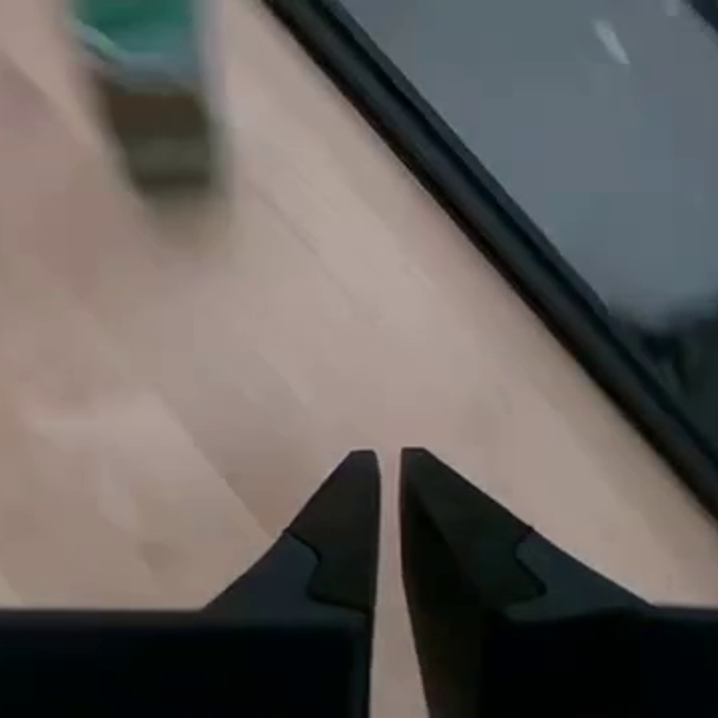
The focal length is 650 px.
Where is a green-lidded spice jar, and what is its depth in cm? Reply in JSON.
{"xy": [136, 32], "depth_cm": 19.4}
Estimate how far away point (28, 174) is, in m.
0.291
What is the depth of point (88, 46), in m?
0.196
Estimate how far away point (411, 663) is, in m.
0.275
